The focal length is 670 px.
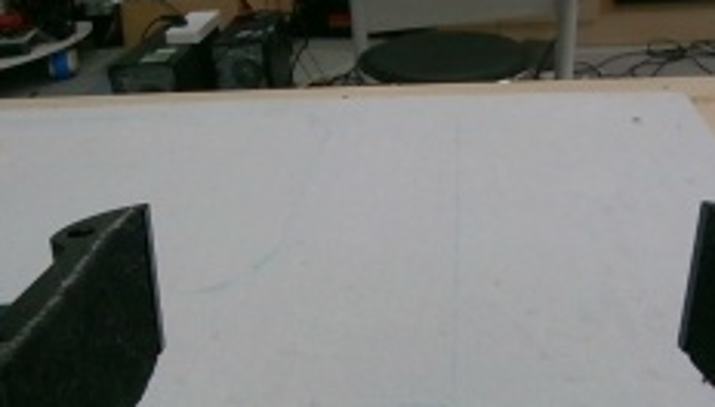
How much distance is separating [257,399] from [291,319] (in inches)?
1.48

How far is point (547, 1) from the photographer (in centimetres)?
170.1

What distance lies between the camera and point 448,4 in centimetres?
173.5

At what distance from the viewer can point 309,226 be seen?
0.282 meters

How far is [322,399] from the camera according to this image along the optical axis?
19.5 cm

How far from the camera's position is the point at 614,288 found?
22.9 cm

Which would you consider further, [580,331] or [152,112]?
[152,112]

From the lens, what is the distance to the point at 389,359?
0.681 ft

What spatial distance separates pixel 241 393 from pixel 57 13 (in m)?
3.013

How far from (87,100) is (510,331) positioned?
1.173ft

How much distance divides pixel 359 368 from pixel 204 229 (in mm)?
113

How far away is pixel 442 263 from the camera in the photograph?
251 mm

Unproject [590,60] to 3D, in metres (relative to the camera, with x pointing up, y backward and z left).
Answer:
(0.539, -2.537, -0.875)

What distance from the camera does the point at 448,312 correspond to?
0.225 m

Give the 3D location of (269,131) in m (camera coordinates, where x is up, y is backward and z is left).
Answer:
(0.041, -0.380, 0.050)

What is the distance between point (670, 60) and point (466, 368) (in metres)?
2.560

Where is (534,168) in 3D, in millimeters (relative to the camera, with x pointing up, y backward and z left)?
(16, -312, -82)

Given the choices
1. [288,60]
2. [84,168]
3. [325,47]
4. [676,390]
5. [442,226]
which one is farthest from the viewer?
[325,47]

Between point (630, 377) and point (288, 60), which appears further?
point (288, 60)

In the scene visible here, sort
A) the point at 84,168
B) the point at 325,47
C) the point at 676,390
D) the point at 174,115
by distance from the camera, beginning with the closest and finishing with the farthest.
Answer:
the point at 676,390 < the point at 84,168 < the point at 174,115 < the point at 325,47

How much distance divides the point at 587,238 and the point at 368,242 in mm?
84

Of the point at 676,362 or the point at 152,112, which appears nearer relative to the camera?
the point at 676,362

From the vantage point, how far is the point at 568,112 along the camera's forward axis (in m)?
0.367
